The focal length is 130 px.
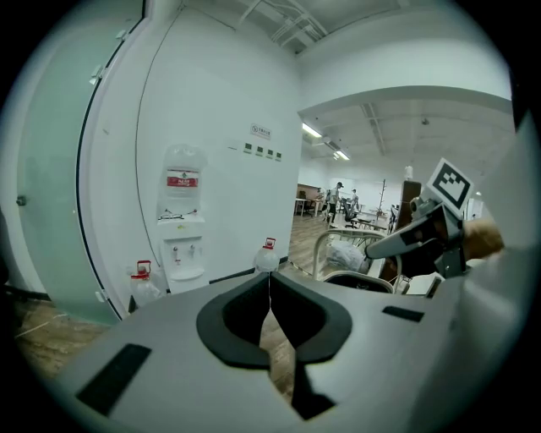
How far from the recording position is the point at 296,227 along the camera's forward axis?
3306 mm

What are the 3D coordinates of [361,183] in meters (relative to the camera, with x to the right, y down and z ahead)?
(3.365, -1.146, 4.044)

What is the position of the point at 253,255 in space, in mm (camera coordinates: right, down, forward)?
(-190, 471, 1389)

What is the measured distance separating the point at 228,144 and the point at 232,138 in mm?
63

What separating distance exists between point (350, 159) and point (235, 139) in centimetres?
501.7

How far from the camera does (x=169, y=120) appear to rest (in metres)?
0.637

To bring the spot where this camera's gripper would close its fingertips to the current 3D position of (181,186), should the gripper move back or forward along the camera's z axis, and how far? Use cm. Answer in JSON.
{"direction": "forward", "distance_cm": 53.7}

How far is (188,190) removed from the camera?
27.13 inches

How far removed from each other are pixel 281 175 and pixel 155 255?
142.1 centimetres

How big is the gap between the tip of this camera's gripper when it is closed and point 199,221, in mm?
761

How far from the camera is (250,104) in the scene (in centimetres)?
97.7

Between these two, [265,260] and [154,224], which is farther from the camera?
[265,260]

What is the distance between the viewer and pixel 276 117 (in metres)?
1.186

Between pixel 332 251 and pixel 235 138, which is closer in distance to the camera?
pixel 235 138

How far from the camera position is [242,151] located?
1.058 meters

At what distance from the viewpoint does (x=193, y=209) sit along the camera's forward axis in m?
0.767

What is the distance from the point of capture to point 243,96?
91.1 cm

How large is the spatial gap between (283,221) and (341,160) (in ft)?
13.952

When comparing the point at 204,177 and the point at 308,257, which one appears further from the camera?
the point at 308,257

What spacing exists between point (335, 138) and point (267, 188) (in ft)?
13.914

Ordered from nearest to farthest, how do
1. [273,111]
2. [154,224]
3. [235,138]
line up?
[154,224], [235,138], [273,111]

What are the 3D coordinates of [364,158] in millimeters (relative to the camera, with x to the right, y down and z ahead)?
(3522, -2071, 3880)

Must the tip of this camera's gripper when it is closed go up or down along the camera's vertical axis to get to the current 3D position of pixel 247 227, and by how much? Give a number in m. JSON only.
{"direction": "down", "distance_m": 0.077}

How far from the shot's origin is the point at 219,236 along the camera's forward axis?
1.097 meters

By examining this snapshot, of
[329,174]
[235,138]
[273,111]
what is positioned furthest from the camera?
[329,174]

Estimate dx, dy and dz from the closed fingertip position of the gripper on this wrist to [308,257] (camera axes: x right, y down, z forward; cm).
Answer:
(60.7, 64.9, 184.1)

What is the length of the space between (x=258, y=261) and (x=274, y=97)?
179.0cm
